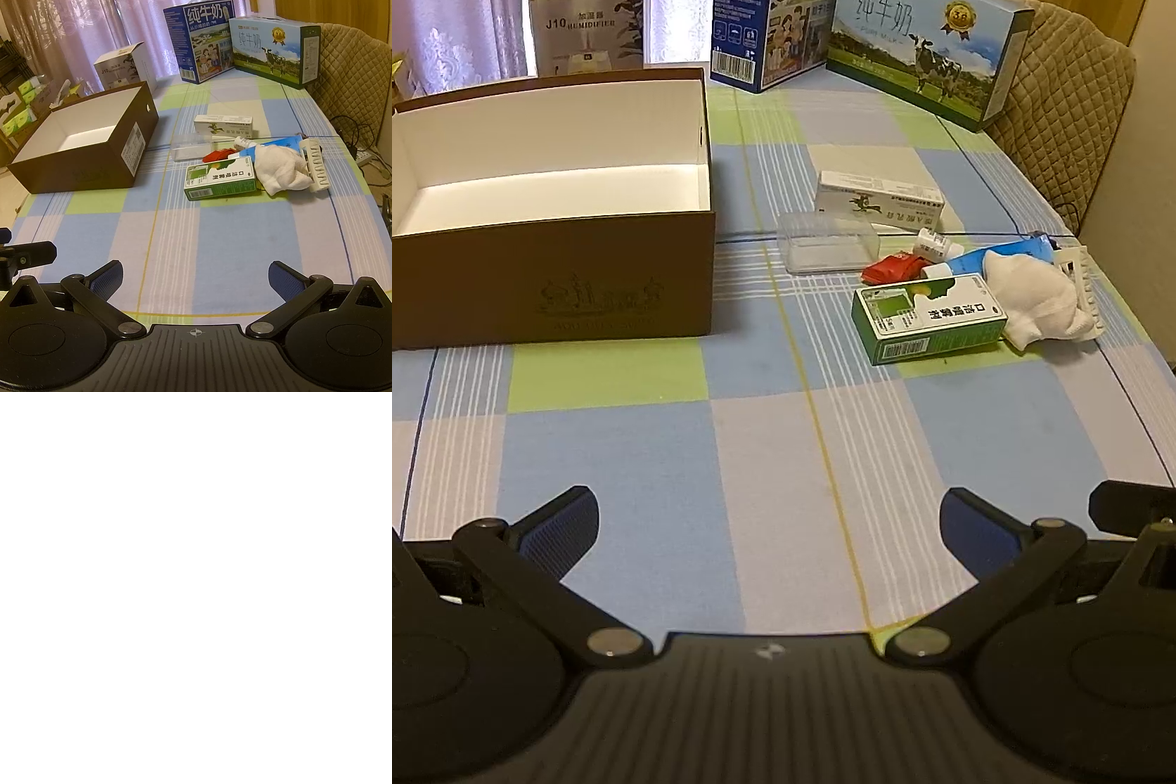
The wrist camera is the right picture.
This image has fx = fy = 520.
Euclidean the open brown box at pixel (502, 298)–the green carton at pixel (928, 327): 312mm
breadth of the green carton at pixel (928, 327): 64mm
